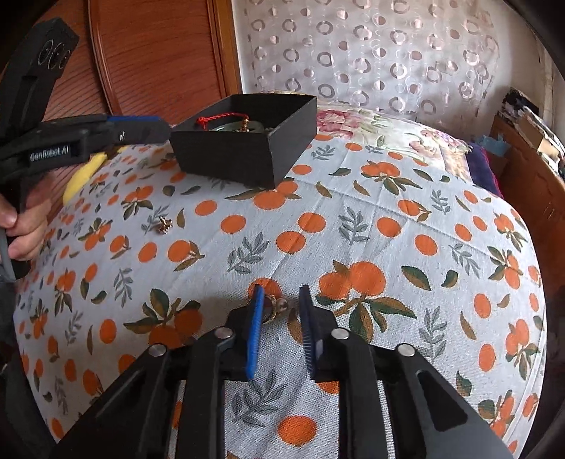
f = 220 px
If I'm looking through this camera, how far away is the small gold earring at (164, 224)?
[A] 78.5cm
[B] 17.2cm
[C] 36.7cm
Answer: B
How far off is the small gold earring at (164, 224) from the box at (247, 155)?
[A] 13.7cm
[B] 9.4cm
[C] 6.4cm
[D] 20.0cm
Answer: B
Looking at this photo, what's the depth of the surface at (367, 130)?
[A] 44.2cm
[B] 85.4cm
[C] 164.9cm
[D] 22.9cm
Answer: B
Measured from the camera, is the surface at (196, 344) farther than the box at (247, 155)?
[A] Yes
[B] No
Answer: B
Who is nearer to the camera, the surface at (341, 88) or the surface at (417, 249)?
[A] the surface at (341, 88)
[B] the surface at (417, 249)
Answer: B
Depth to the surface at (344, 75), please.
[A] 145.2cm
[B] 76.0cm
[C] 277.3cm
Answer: A
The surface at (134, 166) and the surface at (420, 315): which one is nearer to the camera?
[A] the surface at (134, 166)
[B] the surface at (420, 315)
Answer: B
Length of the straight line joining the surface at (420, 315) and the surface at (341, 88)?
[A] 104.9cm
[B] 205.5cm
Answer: B
